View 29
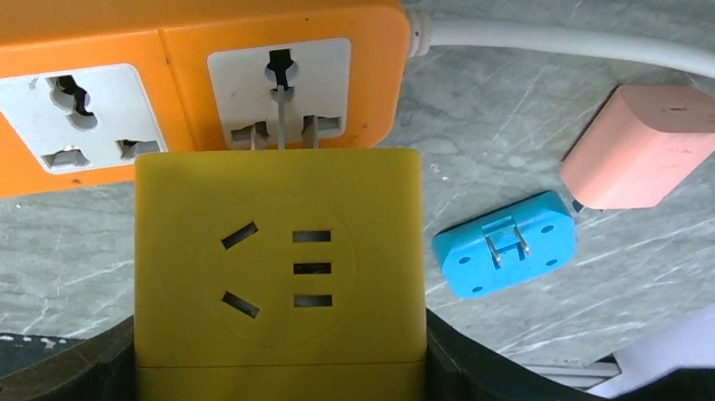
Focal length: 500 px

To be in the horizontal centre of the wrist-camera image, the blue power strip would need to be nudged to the left.
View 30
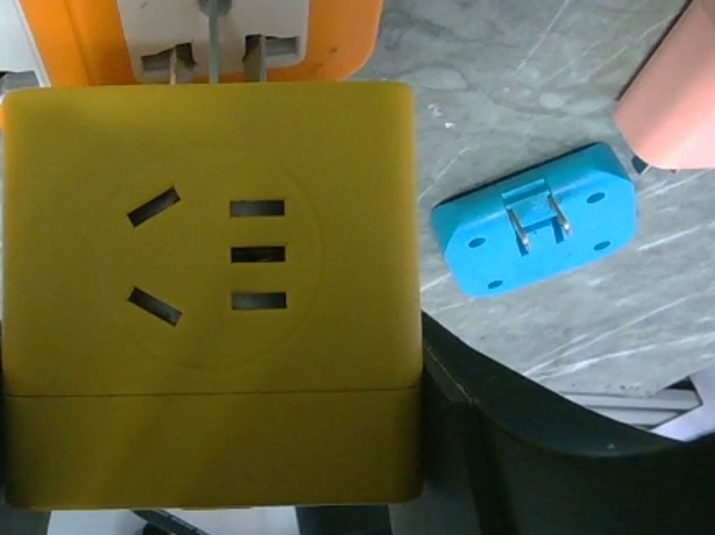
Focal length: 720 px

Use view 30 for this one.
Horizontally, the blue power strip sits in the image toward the right.
